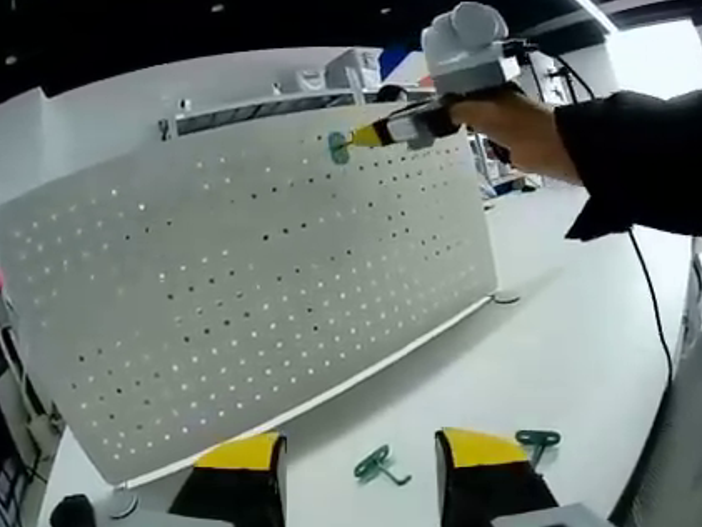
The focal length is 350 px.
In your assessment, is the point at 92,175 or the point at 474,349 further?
the point at 474,349

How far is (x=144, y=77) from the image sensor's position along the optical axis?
2.279 meters

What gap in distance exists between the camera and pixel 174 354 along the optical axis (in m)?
0.352

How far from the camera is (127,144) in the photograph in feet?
7.406

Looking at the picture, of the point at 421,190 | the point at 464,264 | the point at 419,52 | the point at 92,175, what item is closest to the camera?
the point at 92,175

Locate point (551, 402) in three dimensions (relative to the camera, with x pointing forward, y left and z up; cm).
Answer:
(31.3, -21.4, -14.9)

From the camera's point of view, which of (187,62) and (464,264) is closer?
(464,264)

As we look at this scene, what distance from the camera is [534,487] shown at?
67 mm

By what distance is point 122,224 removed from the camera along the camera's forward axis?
12.50 inches

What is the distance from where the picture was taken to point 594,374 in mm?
324

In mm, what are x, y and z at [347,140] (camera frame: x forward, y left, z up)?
(451, 5, 163)

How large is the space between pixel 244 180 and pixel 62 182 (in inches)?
8.51

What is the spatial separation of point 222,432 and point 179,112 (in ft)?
7.313

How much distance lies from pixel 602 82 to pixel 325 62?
412.5 centimetres

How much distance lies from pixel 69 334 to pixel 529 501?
41.5 cm

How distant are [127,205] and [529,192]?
2050 mm

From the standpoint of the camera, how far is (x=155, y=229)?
13.29 inches

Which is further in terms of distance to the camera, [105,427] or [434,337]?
[434,337]

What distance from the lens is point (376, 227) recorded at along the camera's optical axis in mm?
485

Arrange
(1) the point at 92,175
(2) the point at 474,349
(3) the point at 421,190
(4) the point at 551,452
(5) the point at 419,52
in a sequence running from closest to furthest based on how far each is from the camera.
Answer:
(4) the point at 551,452 < (1) the point at 92,175 < (2) the point at 474,349 < (3) the point at 421,190 < (5) the point at 419,52

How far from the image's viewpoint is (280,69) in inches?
115.26

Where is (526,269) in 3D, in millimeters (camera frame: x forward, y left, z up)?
(722, -391, -12)

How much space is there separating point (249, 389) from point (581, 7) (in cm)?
555.4
